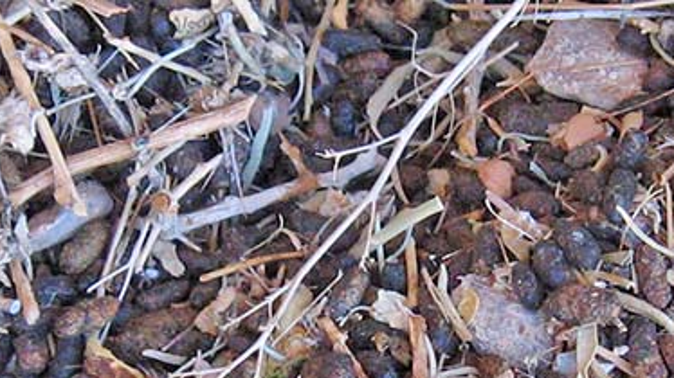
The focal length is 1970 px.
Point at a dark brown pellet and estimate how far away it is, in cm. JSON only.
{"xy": [647, 360], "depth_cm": 24.8}
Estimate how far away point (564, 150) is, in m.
0.271
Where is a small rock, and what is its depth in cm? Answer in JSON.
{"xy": [588, 63], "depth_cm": 27.5}
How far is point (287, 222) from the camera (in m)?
0.272
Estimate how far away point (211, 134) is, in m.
0.275
